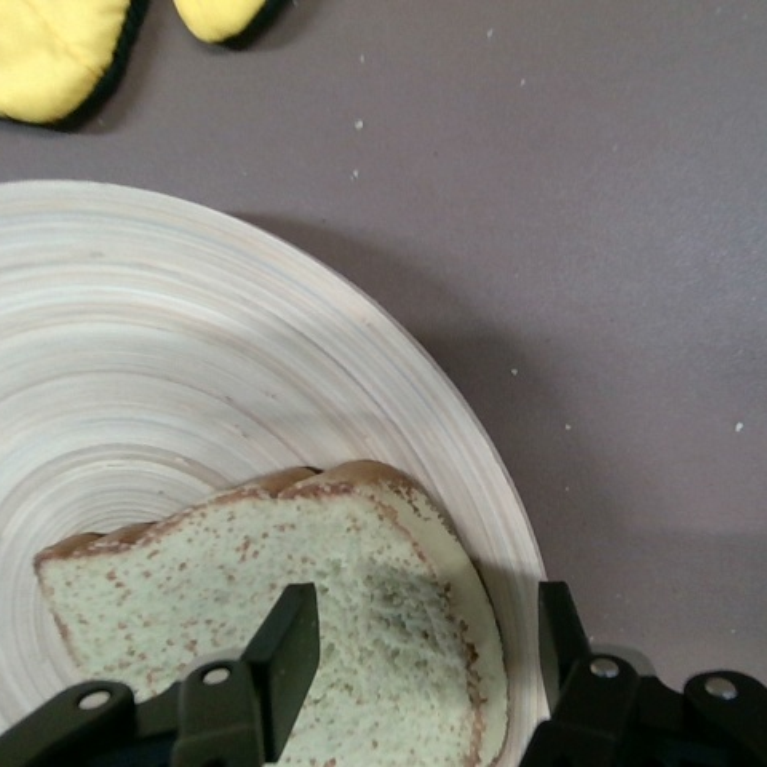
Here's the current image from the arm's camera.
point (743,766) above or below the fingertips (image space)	below
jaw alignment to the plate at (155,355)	left by 9.0 cm / up by 6.5 cm
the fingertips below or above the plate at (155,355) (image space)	below
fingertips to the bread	8.4 cm
